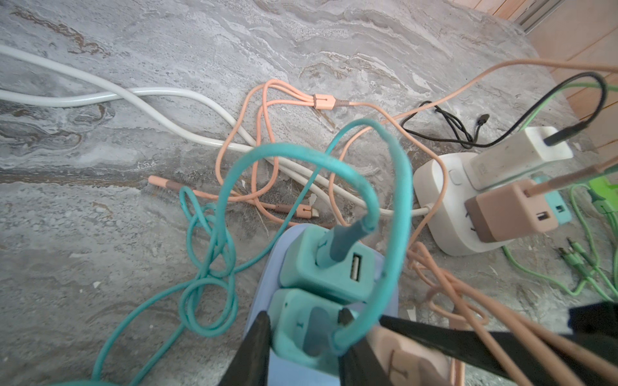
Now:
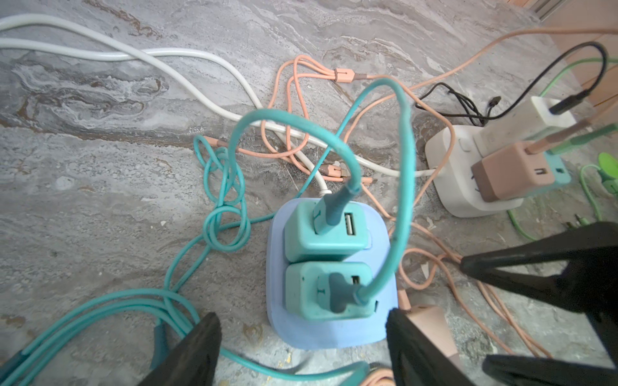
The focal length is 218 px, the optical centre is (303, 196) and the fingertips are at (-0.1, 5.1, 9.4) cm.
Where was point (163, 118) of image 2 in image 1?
[105, 152]
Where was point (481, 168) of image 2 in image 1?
[475, 206]
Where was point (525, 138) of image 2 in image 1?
[521, 173]
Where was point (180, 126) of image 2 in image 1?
[126, 160]
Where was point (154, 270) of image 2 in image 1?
[80, 348]
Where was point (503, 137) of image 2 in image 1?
[496, 170]
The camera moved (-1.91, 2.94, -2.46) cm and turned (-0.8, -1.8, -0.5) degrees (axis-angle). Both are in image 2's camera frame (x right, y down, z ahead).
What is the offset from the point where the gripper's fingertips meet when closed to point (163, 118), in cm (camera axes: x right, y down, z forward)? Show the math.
Match in image 1: (105, 152)
Lens distortion: small
Corrected for the turn = (105, 152) rotated by (0.8, 1.8, 0.5) degrees = (117, 148)
Shift in x = 117 - 163 = -46 px
Pixels from centre = 117 - 303 = -186 px
Depth = (focal length * move right - pixels from centre * move ahead) / shift = (218 * (-1.91) - (-186) * (-2.46)) / (-46) = (-416.38 - 457.56) / (-46) = -873.94 / (-46) = 19.0 cm
Right of the camera: about -12.3 cm
Down from the camera: about -6.4 cm
Offset = (right, down, depth) - fingertips = (-12.3, -6.4, 19.0) - (-0.1, 5.1, 9.4) = (-12.2, -11.5, 9.6) cm
Between the fingers? no
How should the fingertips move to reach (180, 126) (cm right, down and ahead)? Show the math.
Match in image 1: (126, 160)
Lens distortion: small
Corrected for the turn = (126, 160) rotated by (0.8, 1.8, 0.5) degrees = (137, 156)
Shift in x = 137 - 180 = -43 px
Pixels from centre = 137 - 303 = -166 px
Depth = (focal length * move right - pixels from centre * move ahead) / shift = (218 * (-1.91) - (-166) * (-2.46)) / (-43) = (-416.38 - 408.36) / (-43) = -824.74 / (-43) = 19.2 cm
Right of the camera: about -10.9 cm
Down from the camera: about -5.9 cm
Offset = (right, down, depth) - fingertips = (-10.9, -5.9, 19.2) - (-0.1, 5.1, 9.4) = (-10.8, -11.0, 9.8) cm
Between the fingers? no
